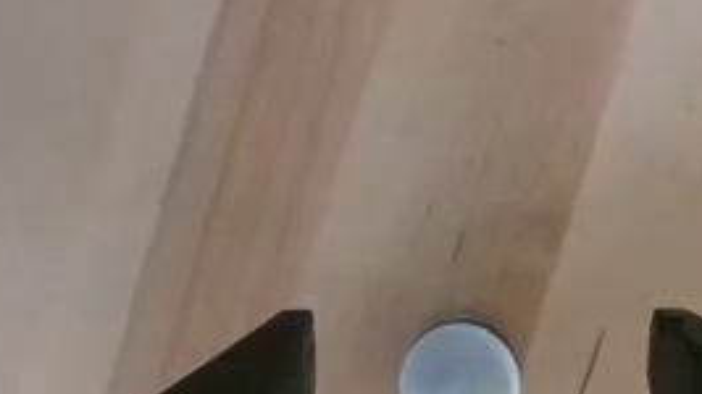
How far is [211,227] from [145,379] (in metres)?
0.031

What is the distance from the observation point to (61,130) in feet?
0.564

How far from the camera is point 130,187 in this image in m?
0.168

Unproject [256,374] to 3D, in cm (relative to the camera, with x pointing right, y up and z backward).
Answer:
(-0.9, -1.8, -8.5)

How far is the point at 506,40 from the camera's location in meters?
0.159

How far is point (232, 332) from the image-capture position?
0.531 ft

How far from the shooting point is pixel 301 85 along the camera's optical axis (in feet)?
0.542

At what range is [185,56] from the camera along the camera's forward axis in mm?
170

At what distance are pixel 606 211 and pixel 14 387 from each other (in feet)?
0.383

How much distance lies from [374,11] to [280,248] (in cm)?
4.9

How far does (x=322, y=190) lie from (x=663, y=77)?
0.067m

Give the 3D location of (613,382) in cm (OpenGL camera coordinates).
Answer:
(4.7, -3.3, -14.9)

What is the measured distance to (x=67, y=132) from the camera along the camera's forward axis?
0.564 feet

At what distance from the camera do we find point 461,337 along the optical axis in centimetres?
12.4

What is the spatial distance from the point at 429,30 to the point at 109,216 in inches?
2.80

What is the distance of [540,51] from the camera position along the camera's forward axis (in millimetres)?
158

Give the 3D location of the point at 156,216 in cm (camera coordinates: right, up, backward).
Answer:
(-3.7, -0.4, -16.7)

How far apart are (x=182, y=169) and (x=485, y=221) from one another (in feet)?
0.192
